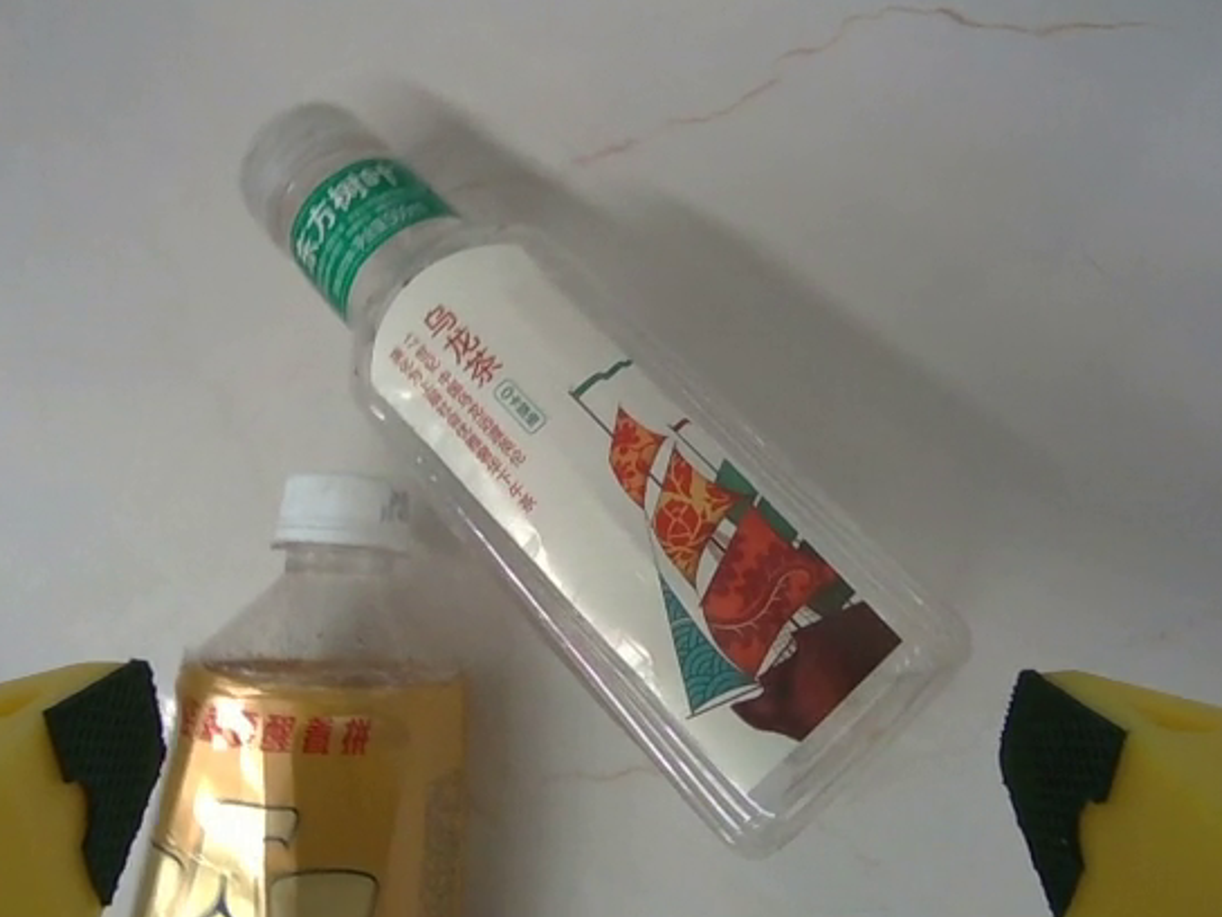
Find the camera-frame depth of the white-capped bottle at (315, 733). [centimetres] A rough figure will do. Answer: 17 centimetres
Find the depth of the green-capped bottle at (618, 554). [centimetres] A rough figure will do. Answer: 16 centimetres
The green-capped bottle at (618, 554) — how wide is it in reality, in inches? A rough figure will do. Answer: 2 inches
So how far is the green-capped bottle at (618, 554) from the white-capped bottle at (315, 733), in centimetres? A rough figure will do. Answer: 7 centimetres
